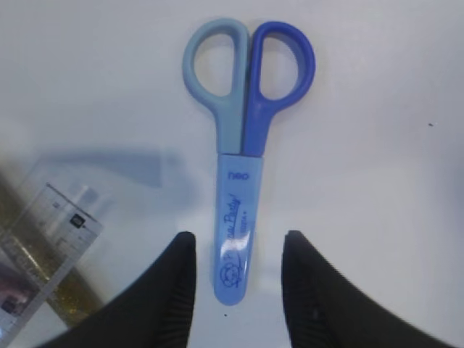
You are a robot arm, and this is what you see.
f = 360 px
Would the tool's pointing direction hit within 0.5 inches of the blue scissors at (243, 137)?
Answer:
no
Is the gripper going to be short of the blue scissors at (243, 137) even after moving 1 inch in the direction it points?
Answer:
yes
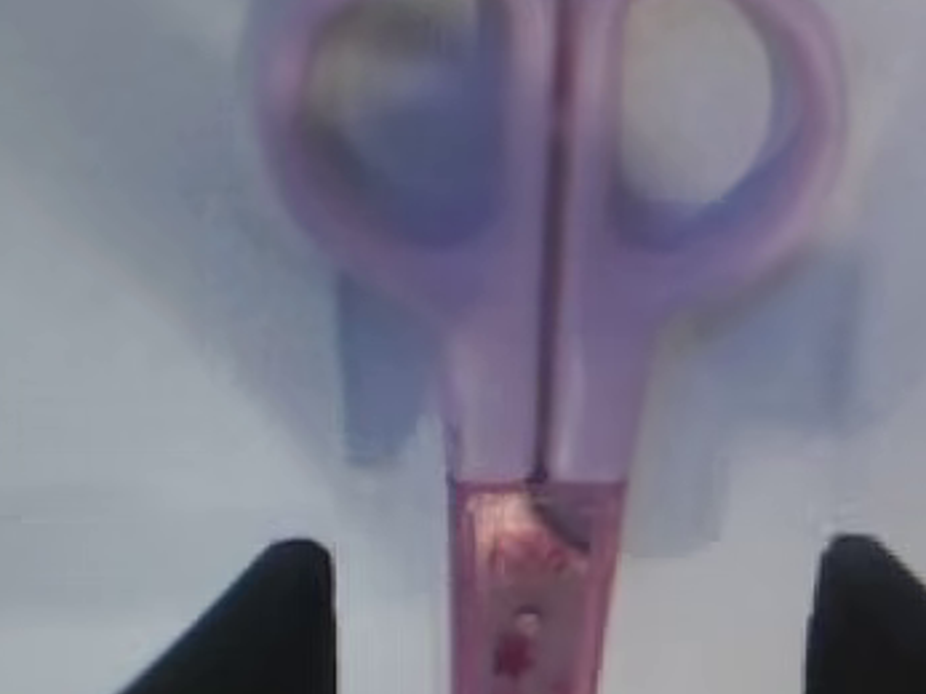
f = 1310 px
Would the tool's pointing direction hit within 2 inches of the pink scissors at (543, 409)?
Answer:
yes
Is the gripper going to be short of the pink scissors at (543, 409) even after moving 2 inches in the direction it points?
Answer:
no
